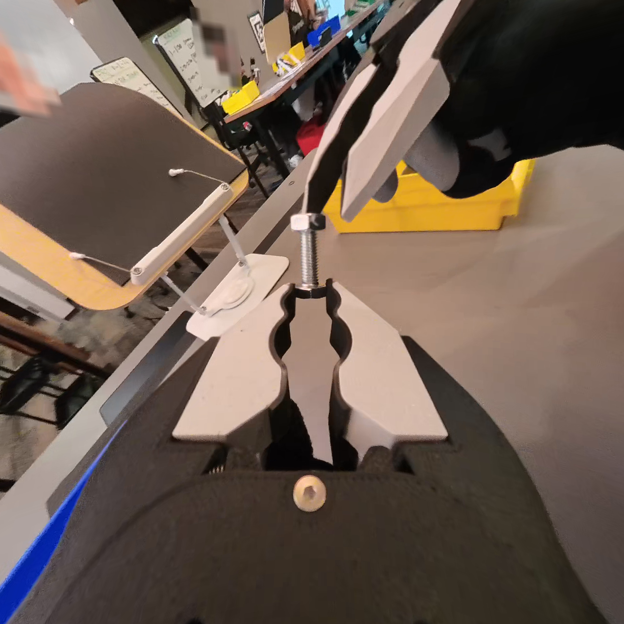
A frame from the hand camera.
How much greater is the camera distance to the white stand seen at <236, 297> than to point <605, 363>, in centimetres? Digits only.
30.3
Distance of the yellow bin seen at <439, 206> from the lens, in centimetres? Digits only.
36.5
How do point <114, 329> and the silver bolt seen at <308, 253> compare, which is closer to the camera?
silver bolt seen at <308, 253>
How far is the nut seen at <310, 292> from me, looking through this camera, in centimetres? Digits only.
13.3
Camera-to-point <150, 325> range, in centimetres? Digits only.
218.5
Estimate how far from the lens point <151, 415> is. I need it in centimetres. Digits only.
6.8
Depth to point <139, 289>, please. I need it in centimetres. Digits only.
37.6
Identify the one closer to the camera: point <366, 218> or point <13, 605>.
point <13, 605>
